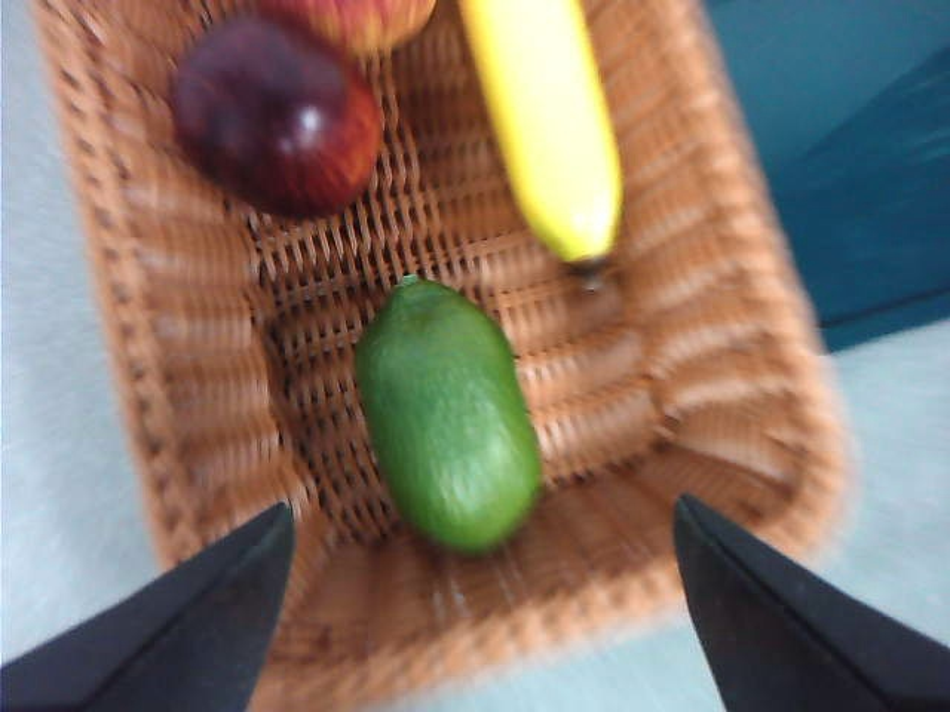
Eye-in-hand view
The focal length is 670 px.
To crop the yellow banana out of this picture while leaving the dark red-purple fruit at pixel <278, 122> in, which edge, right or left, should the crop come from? Right.
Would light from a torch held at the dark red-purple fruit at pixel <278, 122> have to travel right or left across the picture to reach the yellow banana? Right.
